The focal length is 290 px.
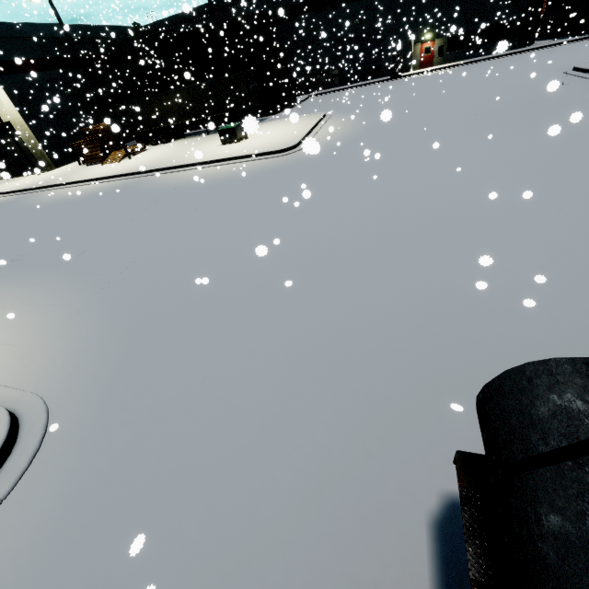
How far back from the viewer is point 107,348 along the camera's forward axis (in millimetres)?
6094

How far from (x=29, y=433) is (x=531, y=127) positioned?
1755 centimetres

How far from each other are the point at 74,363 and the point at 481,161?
42.2 ft

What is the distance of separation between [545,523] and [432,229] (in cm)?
694

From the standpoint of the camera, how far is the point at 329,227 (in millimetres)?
8328

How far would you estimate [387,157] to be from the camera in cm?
1216

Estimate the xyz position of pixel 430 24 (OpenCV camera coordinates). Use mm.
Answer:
(14469, -28791, 31391)

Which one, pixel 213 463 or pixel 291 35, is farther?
pixel 291 35

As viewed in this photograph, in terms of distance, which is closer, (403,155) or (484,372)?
(484,372)

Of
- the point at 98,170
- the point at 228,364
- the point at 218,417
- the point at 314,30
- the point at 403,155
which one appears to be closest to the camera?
the point at 218,417

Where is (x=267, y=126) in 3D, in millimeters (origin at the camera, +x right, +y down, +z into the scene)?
(-2152, -13313, 23344)

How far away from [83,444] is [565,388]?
224 inches

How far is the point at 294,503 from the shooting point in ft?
10.8

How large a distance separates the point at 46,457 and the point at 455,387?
235 inches

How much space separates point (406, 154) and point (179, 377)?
1198cm

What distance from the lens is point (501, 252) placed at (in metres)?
5.99

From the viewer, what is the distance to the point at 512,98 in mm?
15766

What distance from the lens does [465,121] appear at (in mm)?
14203

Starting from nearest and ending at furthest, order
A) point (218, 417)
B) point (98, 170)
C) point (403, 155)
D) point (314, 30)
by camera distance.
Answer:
point (218, 417), point (403, 155), point (98, 170), point (314, 30)

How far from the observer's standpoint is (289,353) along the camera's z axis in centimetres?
499

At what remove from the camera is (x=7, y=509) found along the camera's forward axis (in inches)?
153

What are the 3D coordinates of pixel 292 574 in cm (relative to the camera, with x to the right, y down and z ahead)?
(-2, 271, 284)

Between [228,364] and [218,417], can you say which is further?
[228,364]
